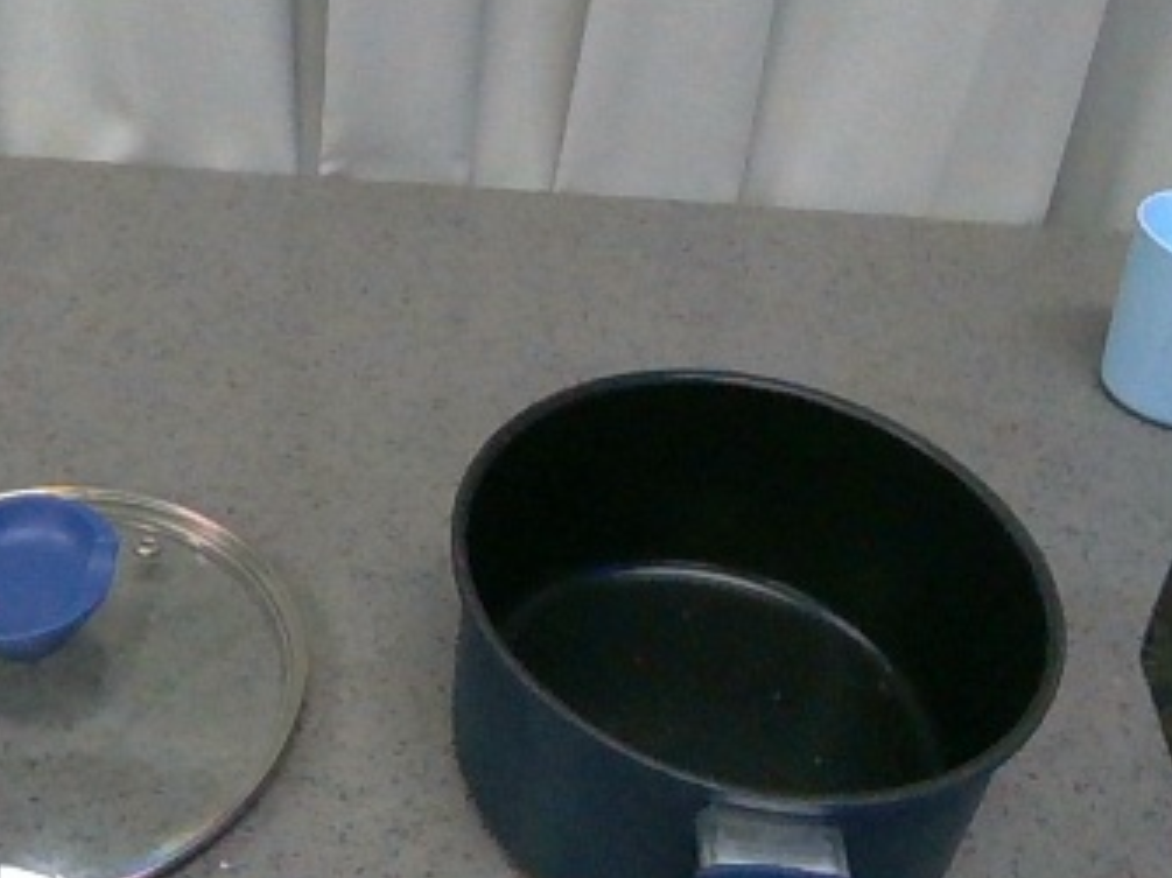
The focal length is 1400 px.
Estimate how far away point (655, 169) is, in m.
0.727
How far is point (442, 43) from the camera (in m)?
0.686
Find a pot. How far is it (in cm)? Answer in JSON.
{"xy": [764, 638], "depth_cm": 46.6}
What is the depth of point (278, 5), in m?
0.684
